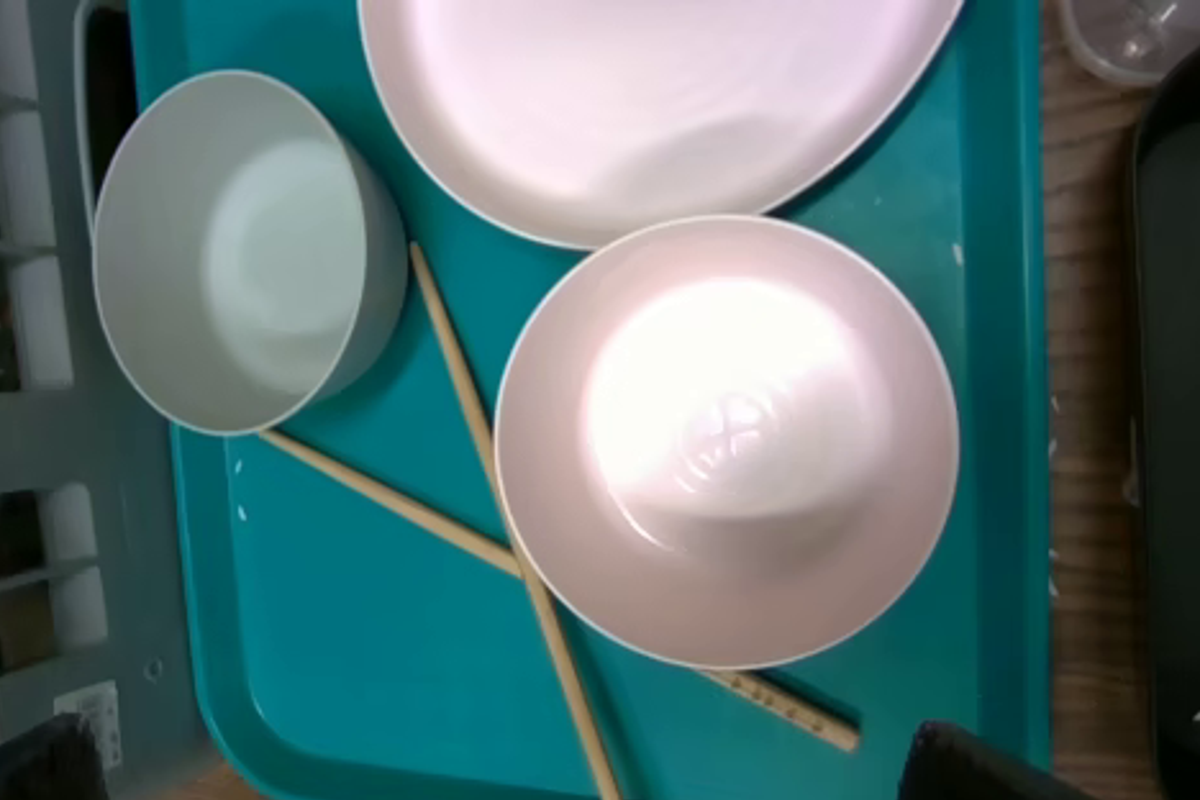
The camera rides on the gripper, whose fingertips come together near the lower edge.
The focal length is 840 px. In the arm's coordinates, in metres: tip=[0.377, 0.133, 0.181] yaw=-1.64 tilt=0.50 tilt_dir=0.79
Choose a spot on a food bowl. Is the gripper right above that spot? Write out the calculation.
Food bowl: pixel (729, 432)
Going straight down, the gripper lands at: (724, 513)
Gap right in the picture: about 0.001 m
Gap up in the picture: about 0.025 m
Picture right, in the arm's axes = (cos(yaw), sin(yaw)) = (cos(-1.64), sin(-1.64)) = (-0.069, -0.998)
Picture up, in the arm's axes = (-sin(yaw), cos(yaw)) = (0.998, -0.069)
Move = gap right * picture right + gap up * picture up = 0.001 * (-0.069, -0.998) + 0.025 * (0.998, -0.069) = (0.025, -0.003) m
Target = tip + move = (0.377, 0.133) + (0.025, -0.003) = (0.402, 0.130) m
Length of the move = sqrt(0.025^2 + (-0.003)^2) = 0.025 m
Lined up (within 0.02 m)? 0.025 >= 0.02, so no
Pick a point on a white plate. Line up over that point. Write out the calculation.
White plate: pixel (603, 116)
Going straight down, the gripper lands at: (724, 513)
Gap right in the picture: about -0.041 m
Gap up in the picture: about 0.124 m
Picture right, in the arm's axes = (cos(yaw), sin(yaw)) = (cos(-1.64), sin(-1.64)) = (-0.069, -0.998)
Picture up, in the arm's axes = (-sin(yaw), cos(yaw)) = (0.998, -0.069)
Move = gap right * picture right + gap up * picture up = -0.041 * (-0.069, -0.998) + 0.124 * (0.998, -0.069) = (0.127, 0.032) m
Target = tip + move = (0.377, 0.133) + (0.127, 0.032) = (0.504, 0.165) m
Length of the move = sqrt(0.127^2 + 0.032^2) = 0.131 m
Lined up to begin with (within 0.02 m)? 0.131 >= 0.02, so no
